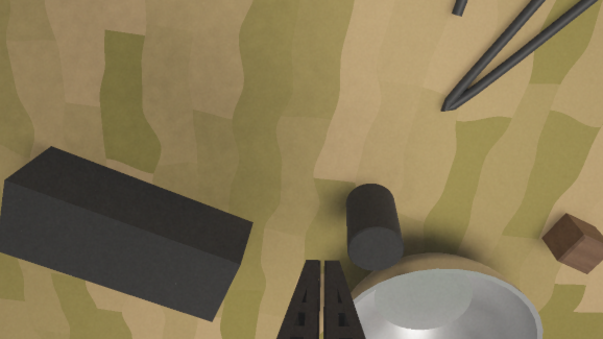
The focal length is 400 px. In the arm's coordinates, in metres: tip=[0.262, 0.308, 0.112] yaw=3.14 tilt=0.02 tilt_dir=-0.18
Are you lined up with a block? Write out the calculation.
Block: pixel (121, 233)
Going straight down, the gripper lands at: (329, 122)
Error right in the picture ≈ -0.109 m
Error up in the picture ≈ -0.051 m
Picture right, in the arm's axes = (cos(yaw), sin(yaw)) = (cos(3.14), sin(3.14)) = (-1.000, 0.002)
Picture up, in the arm's axes = (-sin(yaw), cos(yaw)) = (-0.002, -1.000)
Move = error right * picture right + error up * picture up = -0.109 * (-1.000, 0.002) + (-0.051) * (-0.002, -1.000) = (0.109, 0.051) m
Target = tip + move = (0.262, 0.308) + (0.109, 0.051) = (0.371, 0.359) m
Length of the move = sqrt(0.109^2 + 0.051^2) = 0.120 m
Lined up (within 0.02 m)? 0.120 >= 0.02, so no
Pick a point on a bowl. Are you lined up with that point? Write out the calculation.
Bowl: pixel (447, 322)
Going straight down, the gripper lands at: (329, 122)
Error right in the picture ≈ 0.084 m
Error up in the picture ≈ -0.149 m
Picture right, in the arm's axes = (cos(yaw), sin(yaw)) = (cos(3.14), sin(3.14)) = (-1.000, 0.002)
Picture up, in the arm's axes = (-sin(yaw), cos(yaw)) = (-0.002, -1.000)
Move = error right * picture right + error up * picture up = 0.084 * (-1.000, 0.002) + (-0.149) * (-0.002, -1.000) = (-0.084, 0.149) m
Target = tip + move = (0.262, 0.308) + (-0.084, 0.149) = (0.178, 0.457) m
Length of the move = sqrt((-0.084)^2 + 0.149^2) = 0.171 m
Lined up (within 0.02 m)? 0.171 >= 0.02, so no
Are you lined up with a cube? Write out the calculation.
Cube: pixel (577, 243)
Going straight down, the gripper lands at: (329, 122)
Error right in the picture ≈ 0.140 m
Error up in the picture ≈ -0.061 m
Picture right, in the arm's axes = (cos(yaw), sin(yaw)) = (cos(3.14), sin(3.14)) = (-1.000, 0.002)
Picture up, in the arm's axes = (-sin(yaw), cos(yaw)) = (-0.002, -1.000)
Move = error right * picture right + error up * picture up = 0.140 * (-1.000, 0.002) + (-0.061) * (-0.002, -1.000) = (-0.140, 0.061) m
Target = tip + move = (0.262, 0.308) + (-0.140, 0.061) = (0.122, 0.369) m
Length of the move = sqrt((-0.140)^2 + 0.061^2) = 0.153 m
Lined up (within 0.02 m)? 0.153 >= 0.02, so no
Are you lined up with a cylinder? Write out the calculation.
Cylinder: pixel (372, 227)
Going straight down, the gripper lands at: (329, 122)
Error right in the picture ≈ 0.023 m
Error up in the picture ≈ -0.039 m
Picture right, in the arm's axes = (cos(yaw), sin(yaw)) = (cos(3.14), sin(3.14)) = (-1.000, 0.002)
Picture up, in the arm's axes = (-sin(yaw), cos(yaw)) = (-0.002, -1.000)
Move = error right * picture right + error up * picture up = 0.023 * (-1.000, 0.002) + (-0.039) * (-0.002, -1.000) = (-0.023, 0.039) m
Target = tip + move = (0.262, 0.308) + (-0.023, 0.039) = (0.239, 0.347) m
Length of the move = sqrt((-0.023)^2 + 0.039^2) = 0.045 m
Lined up (within 0.02 m)? 0.045 >= 0.02, so no
